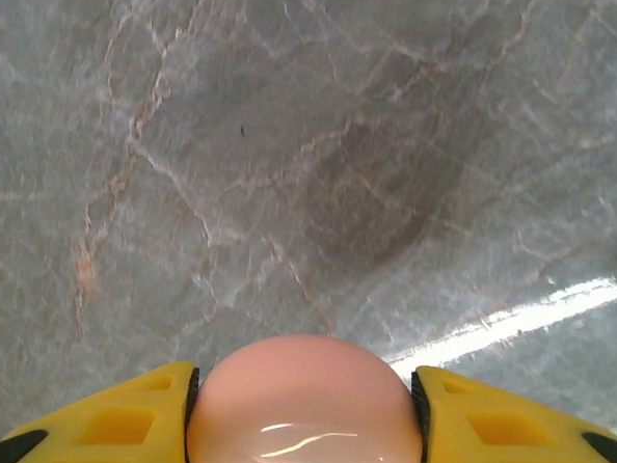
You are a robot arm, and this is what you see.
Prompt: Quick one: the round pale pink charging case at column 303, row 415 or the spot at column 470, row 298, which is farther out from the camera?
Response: The spot at column 470, row 298

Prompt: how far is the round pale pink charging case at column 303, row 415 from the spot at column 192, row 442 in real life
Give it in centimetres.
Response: 2.2 cm

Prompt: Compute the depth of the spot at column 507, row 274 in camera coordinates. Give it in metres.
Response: 0.116 m

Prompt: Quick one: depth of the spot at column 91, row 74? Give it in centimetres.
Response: 13.0 cm

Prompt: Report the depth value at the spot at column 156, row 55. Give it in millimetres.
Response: 122 mm

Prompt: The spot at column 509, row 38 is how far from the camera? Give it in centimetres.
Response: 9.6 cm

